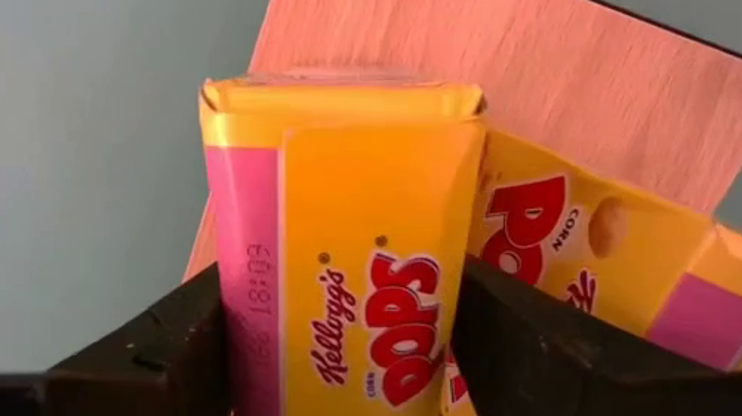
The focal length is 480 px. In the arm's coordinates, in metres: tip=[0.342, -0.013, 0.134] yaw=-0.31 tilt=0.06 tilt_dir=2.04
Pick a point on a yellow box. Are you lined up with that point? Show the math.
Yellow box: at (350, 255)
Spot straight below the gripper: (361, 279)
Offset right in the image ≈ -0.004 m
Offset up in the image ≈ 0.021 m
Image right, in the arm's axes = (cos(yaw), sin(yaw)) = (cos(-0.31), sin(-0.31)) = (0.952, -0.305)
Image up, in the arm's axes = (-sin(yaw), cos(yaw)) = (0.305, 0.952)
Move = offset right * image right + offset up * image up = -0.004 * (0.952, -0.305) + 0.021 * (0.305, 0.952) = (0.003, 0.021) m
Target = tip + move = (0.342, -0.013) + (0.003, 0.021) = (0.345, 0.008) m
Length of the move = sqrt(0.003^2 + 0.021^2) = 0.021 m
Lined up (within 0.02 m)? 0.021 >= 0.02, so no
